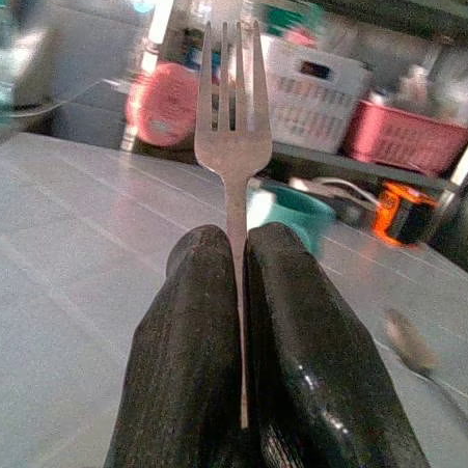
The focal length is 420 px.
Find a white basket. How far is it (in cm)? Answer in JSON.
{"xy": [315, 88], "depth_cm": 83.6}
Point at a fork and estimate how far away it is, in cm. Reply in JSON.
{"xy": [236, 154], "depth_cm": 12.6}
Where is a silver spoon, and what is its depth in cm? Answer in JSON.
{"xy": [408, 343], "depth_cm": 36.9}
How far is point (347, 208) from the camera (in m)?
0.725
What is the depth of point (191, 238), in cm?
9.0
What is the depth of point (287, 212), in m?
0.377
